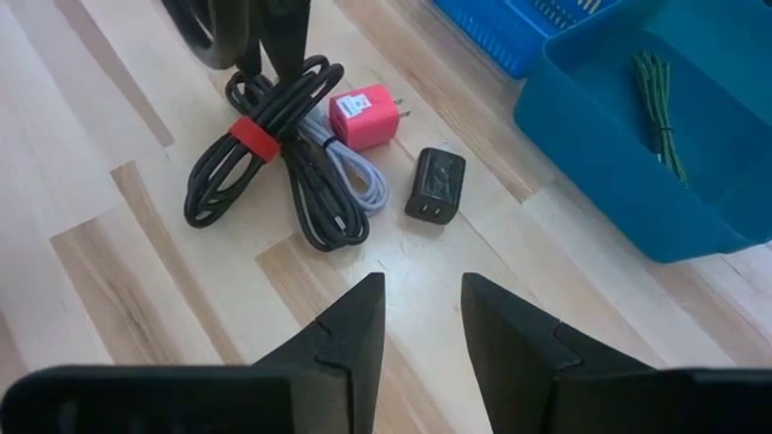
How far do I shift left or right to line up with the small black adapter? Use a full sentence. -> Compared with the fingertips, the small black adapter sits off to the side by 2 centimetres to the right.
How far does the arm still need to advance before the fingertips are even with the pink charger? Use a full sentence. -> The remaining forward travel before the fingers are even with the pink charger is 17 centimetres.
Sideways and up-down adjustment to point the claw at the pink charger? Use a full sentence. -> The gripper is lined up with the pink charger once it moves 3 centimetres to the left and 3 centimetres up.
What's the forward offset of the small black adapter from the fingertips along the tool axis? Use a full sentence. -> To be level with the small black adapter, the gripper must still advance 14 centimetres.
